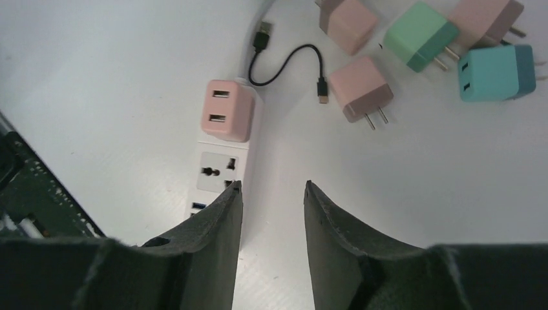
### remaining gripper advance to the white power strip near (x=225, y=157)?
71mm.

### how far away is the pink plug near (x=229, y=104) from the camera in this shot
200mm.

### I need to center on the white power strip near (x=225, y=157). Shift left or right?
Left.

### Along the tool's pointing axis, how far past the tip is the pink adapter near (x=362, y=90)?
110mm.

